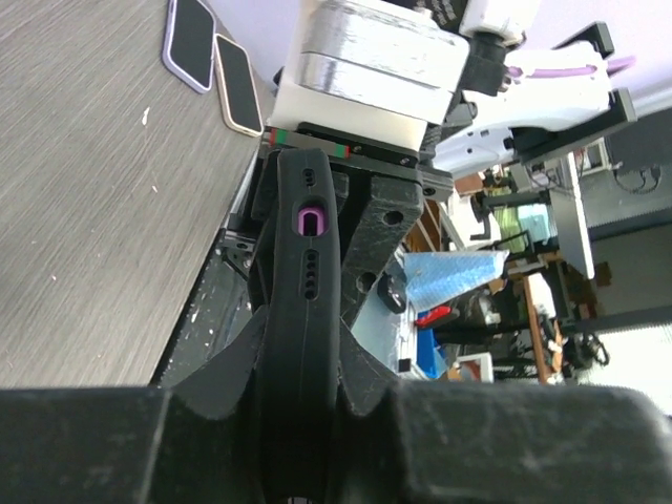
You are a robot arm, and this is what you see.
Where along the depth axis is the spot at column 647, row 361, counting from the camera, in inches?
144.8 in

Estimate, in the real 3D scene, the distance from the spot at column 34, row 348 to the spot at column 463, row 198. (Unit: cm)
144.5 cm

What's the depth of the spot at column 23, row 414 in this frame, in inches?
1.2 in

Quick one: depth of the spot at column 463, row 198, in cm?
159.2 cm

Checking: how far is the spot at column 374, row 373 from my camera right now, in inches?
3.5 in

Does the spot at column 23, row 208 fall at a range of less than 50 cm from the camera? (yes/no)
yes

